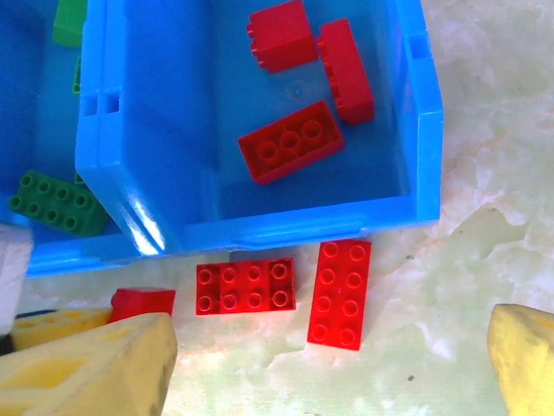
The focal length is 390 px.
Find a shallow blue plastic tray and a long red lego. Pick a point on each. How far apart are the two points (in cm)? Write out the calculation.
Shallow blue plastic tray: pixel (176, 87), depth ≈ 23.7 cm
Long red lego: pixel (279, 29), depth ≈ 27.0 cm
Difference in the image plane ≈ 7.5 cm
Depth difference = 27.0 - 23.7 = 3.3 cm
Total distance = sqrt(difference in the image plane^2 + depth difference^2) = sqrt(7.5^2 + 3.3^2) = 8.2 cm
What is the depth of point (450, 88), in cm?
27.9
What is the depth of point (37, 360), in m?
0.071
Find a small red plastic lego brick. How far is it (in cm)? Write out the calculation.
Pixel: (344, 260)
Opposite edges: (333, 345), (345, 241)
Apparent size = sqrt((345 - 333)^2 + (345 - 241)^2) = 105 px
Physical size ≈ 6.1 cm
Depth = focal length * physical size / apparent size = 390 * 6.1 / 105 = 22.7 cm
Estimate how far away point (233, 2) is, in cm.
31.9
